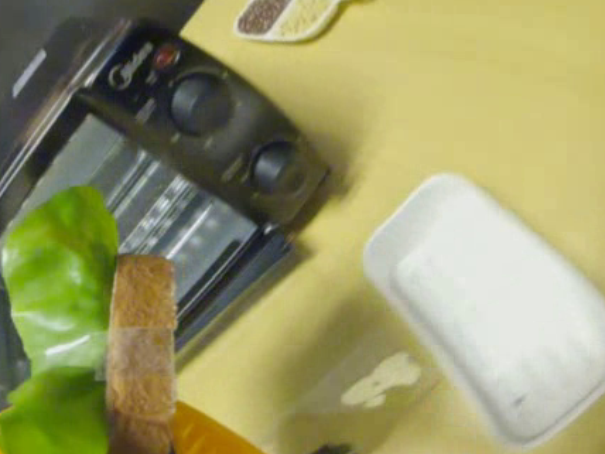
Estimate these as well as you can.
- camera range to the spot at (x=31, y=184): 20.6 centimeters.
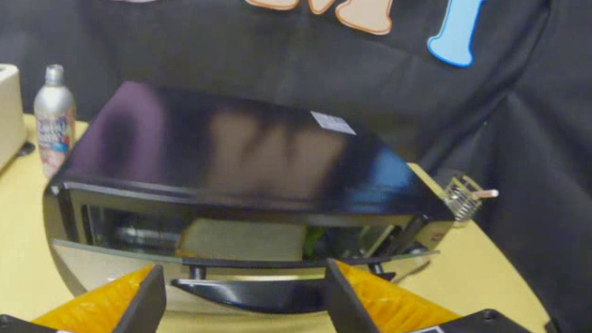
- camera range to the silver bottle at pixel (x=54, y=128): 31.3 centimeters.
